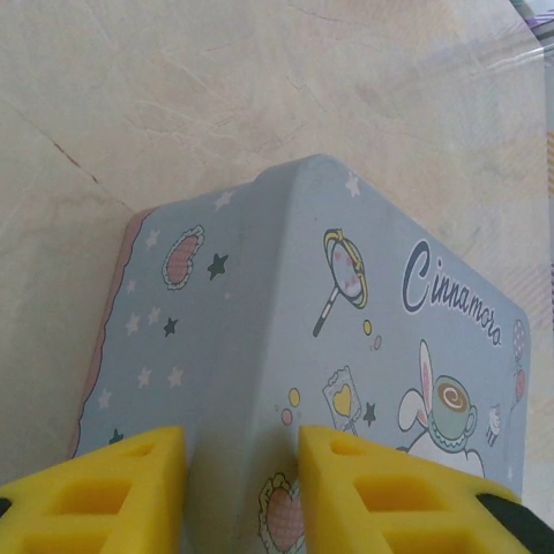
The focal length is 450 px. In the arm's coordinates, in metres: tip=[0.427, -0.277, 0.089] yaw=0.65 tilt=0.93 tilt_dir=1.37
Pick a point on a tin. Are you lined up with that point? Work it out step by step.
Tin: pixel (255, 312)
Going straight down, the gripper lands at: (240, 450)
Offset right in the image ~ -0.001 m
Offset up in the image ~ 0.028 m
Image right, in the arm's axes = (cos(yaw), sin(yaw)) = (cos(0.65), sin(0.65)) = (0.796, 0.605)
Image up, in the arm's axes = (-sin(yaw), cos(yaw)) = (-0.605, 0.796)
Move = offset right * image right + offset up * image up = -0.001 * (0.796, 0.605) + 0.028 * (-0.605, 0.796) = (-0.018, 0.022) m
Goal = tip + move = (0.427, -0.277) + (-0.018, 0.022) = (0.409, -0.255) m
Length of the move = sqrt((-0.018)**2 + 0.022**2) = 0.028 m
Lined up (within 0.02 m)? 0.028 >= 0.02, so no
